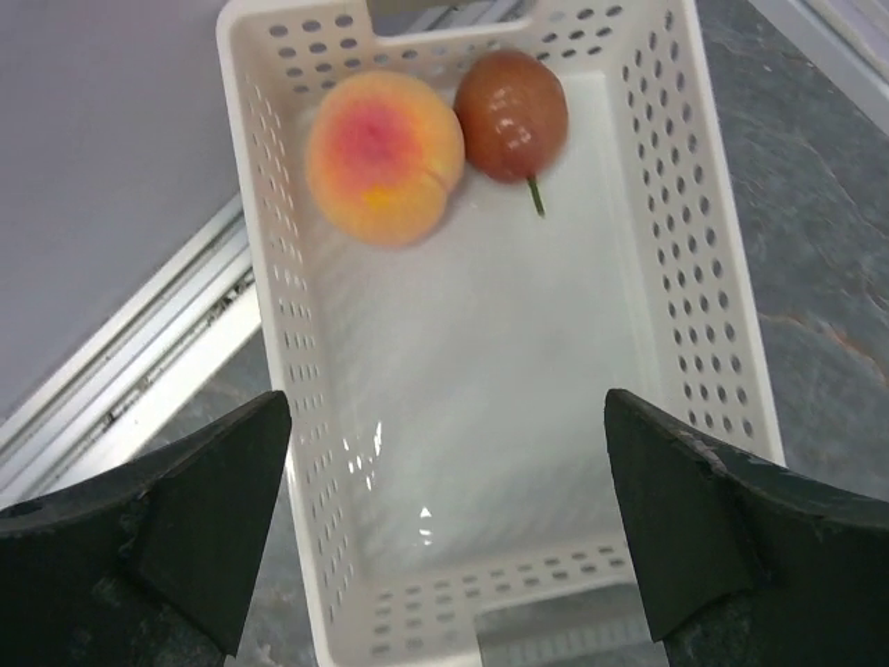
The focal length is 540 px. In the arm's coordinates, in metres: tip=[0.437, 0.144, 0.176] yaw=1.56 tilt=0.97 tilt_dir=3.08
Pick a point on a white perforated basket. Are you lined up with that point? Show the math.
White perforated basket: at (446, 367)
Going straight down, the gripper lands at: (425, 393)
Gap right in the picture ≈ 0.011 m
Gap up in the picture ≈ 0.014 m
Picture right, in the arm's axes = (cos(yaw), sin(yaw)) = (cos(1.56), sin(1.56)) = (0.011, 1.000)
Picture up, in the arm's axes = (-sin(yaw), cos(yaw)) = (-1.000, 0.011)
Move = gap right × picture right + gap up × picture up = 0.011 × (0.011, 1.000) + 0.014 × (-1.000, 0.011) = (-0.014, 0.011) m
New position = tip + move = (0.437, 0.144) + (-0.014, 0.011) = (0.423, 0.155) m
Length of the move = √((-0.014)² + 0.011²) = 0.018 m
Lined up (within 0.02 m)? 0.018 < 0.02, so yes
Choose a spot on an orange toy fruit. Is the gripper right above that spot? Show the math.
Orange toy fruit: at (384, 152)
Going straight down, the gripper lands at: (425, 393)
Gap right in the picture ≈ -0.021 m
Gap up in the picture ≈ 0.105 m
Picture right, in the arm's axes = (cos(yaw), sin(yaw)) = (cos(1.56), sin(1.56)) = (0.011, 1.000)
Picture up, in the arm's axes = (-sin(yaw), cos(yaw)) = (-1.000, 0.011)
Move = gap right × picture right + gap up × picture up = -0.021 × (0.011, 1.000) + 0.105 × (-1.000, 0.011) = (-0.105, -0.020) m
New position = tip + move = (0.437, 0.144) + (-0.105, -0.020) = (0.332, 0.124) m
Length of the move = √((-0.105)² + (-0.020)²) = 0.107 m
Lined up (within 0.02 m)? 0.107 ≥ 0.02, so no
